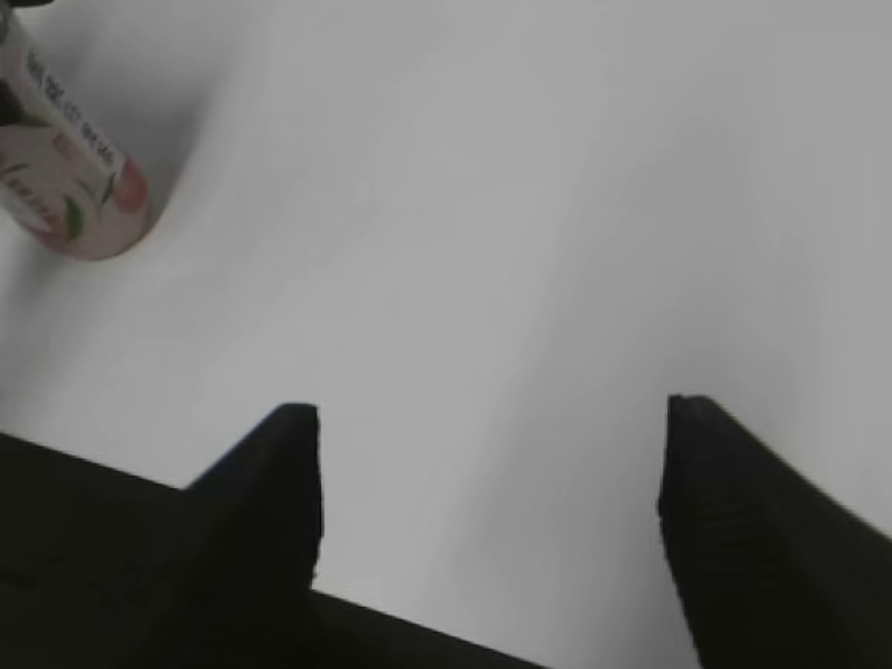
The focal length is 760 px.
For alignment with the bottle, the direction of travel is left.
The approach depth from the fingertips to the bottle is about 26.7 cm.
